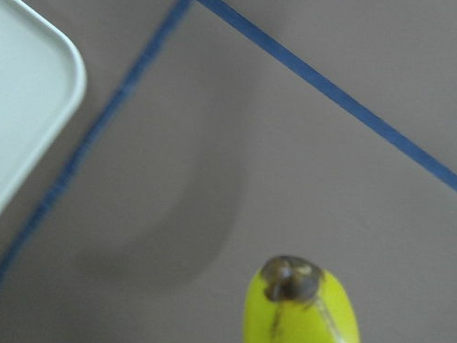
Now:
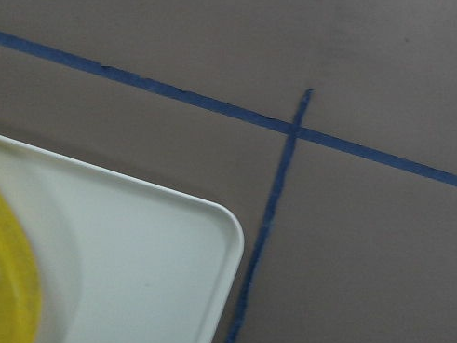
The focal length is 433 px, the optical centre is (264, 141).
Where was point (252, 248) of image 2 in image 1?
[101, 110]
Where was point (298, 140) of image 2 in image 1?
[192, 0]
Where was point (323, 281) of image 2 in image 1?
[170, 178]
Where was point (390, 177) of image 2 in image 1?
[297, 86]
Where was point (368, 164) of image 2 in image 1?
[273, 60]
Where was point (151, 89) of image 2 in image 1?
out of view
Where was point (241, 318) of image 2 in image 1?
[61, 181]
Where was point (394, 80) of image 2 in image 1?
out of view
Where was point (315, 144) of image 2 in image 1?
[215, 13]
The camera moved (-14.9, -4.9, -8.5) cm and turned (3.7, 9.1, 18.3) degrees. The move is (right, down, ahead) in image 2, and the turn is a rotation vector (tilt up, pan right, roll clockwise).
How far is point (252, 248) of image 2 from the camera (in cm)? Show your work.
In image 1: (101, 110)
Lens distortion: small
With the camera's turn undone = (101, 110) rotated by (-3.7, -9.1, -18.3) degrees = (21, 205)
Parallax in x = 21 - 252 = -231 px
Pixels from centre = 21 - 264 = -243 px
Depth = (focal length * move right - pixels from centre * move ahead) / parallax = (433 * (-14.9) - (-243) * (-8.5)) / (-231) = (-6451.7 - 2065.5) / (-231) = -8517.2 / (-231) = 36.9 cm
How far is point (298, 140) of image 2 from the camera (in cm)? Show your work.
In image 1: (192, 0)
Lens distortion: small
With the camera's turn undone = (192, 0) rotated by (-3.7, -9.1, -18.3) degrees = (84, 66)
Parallax in x = 84 - 298 = -214 px
Pixels from centre = 84 - 264 = -180 px
Depth = (focal length * move right - pixels from centre * move ahead) / parallax = (433 * (-14.9) - (-180) * (-8.5)) / (-214) = (-6451.7 - 1530) / (-214) = -7981.7 / (-214) = 37.3 cm
